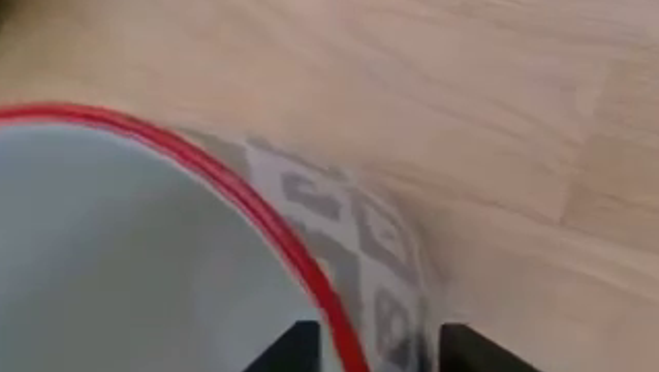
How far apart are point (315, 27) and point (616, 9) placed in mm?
73

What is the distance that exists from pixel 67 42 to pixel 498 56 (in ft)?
0.41

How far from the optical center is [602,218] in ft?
0.52

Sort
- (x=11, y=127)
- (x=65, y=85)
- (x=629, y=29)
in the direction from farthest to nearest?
(x=65, y=85)
(x=629, y=29)
(x=11, y=127)

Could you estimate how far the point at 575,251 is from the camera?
16.1cm

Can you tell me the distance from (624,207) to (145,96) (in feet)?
0.43

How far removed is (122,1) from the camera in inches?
7.64

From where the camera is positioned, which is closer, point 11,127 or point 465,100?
point 11,127

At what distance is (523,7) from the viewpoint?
0.16 m

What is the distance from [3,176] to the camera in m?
0.11

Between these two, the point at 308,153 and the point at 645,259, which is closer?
the point at 645,259

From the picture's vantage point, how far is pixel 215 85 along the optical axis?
7.34 inches

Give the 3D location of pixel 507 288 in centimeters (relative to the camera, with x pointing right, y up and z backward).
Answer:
(4.4, -2.5, -16.6)

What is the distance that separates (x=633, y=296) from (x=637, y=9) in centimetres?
6.6

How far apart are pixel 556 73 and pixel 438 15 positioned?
0.104ft

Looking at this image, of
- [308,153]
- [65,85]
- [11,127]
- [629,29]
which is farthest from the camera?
[65,85]

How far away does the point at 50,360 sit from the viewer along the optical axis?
0.13 metres

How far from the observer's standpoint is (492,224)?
0.17 meters

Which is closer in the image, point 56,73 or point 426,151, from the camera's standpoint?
point 426,151

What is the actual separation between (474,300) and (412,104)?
52 millimetres

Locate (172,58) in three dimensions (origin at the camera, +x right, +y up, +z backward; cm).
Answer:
(-4.4, 3.5, -19.0)

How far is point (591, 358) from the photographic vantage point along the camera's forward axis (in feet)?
0.53

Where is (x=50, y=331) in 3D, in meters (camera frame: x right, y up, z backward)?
(-0.056, -0.029, -0.133)
